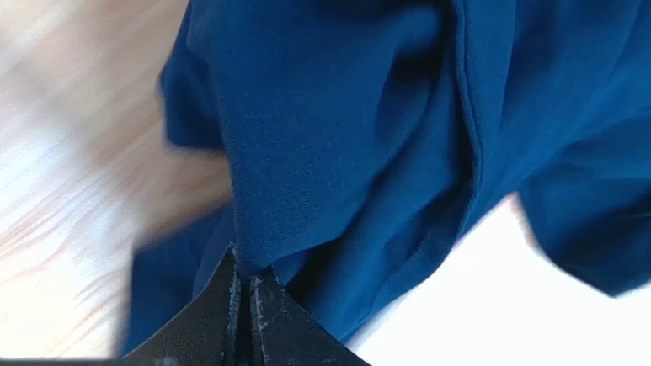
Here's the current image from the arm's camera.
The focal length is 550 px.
How much farther from the viewer is the surface at <609, 230> than the surface at <566, 110>? 8.5 cm.
Tell me how far into the scene the surface at <322, 68> sits, measured from the camera. 15.2 cm.
How much distance separates the camera from the surface at <569, 155>? 23.8 cm.
